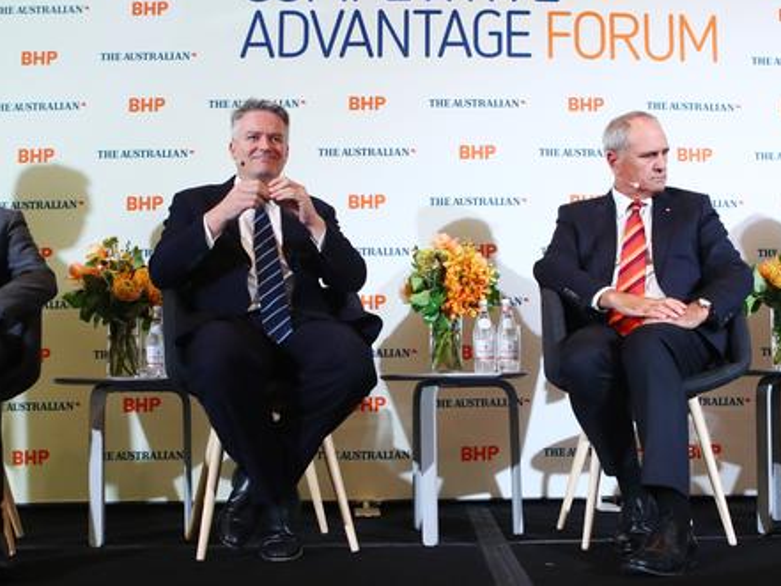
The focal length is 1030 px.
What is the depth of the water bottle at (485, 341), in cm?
383.6
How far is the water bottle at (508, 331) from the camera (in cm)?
393.9
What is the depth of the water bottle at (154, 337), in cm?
386.3
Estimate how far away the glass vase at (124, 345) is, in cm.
379.7
